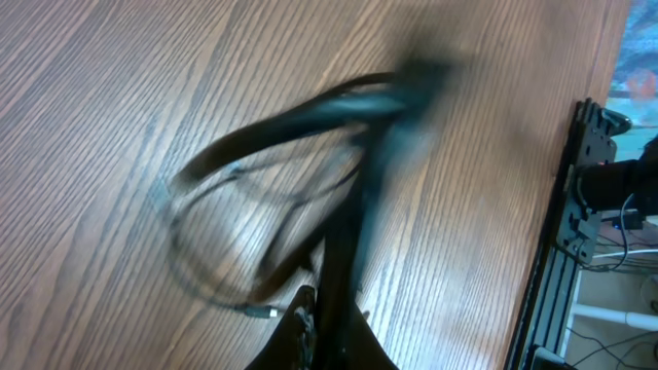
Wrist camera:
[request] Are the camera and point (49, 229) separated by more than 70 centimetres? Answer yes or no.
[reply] No
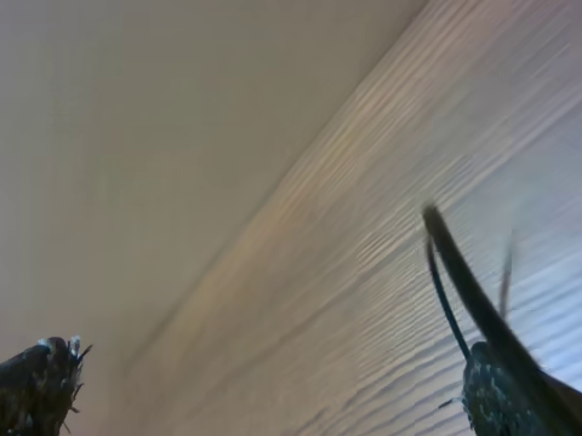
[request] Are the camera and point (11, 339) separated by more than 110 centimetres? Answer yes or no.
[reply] No
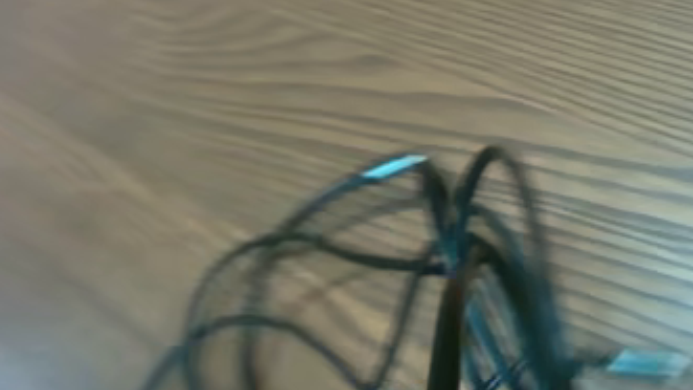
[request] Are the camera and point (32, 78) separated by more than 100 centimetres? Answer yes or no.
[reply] No
